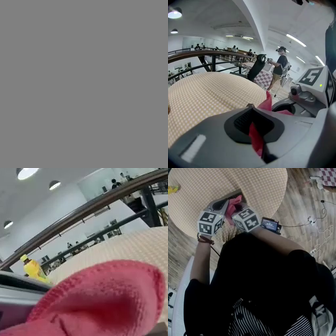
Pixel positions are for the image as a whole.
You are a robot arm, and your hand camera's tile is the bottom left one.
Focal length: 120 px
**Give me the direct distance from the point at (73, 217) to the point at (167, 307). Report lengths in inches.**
33.6 inches

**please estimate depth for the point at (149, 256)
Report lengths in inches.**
17.3 inches

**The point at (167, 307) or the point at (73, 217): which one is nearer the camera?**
the point at (167, 307)

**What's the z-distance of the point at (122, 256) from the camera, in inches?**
21.0 inches

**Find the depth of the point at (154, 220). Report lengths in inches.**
37.0 inches

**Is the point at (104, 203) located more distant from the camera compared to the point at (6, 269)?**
no

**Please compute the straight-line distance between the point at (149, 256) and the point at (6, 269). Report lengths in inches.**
51.4 inches

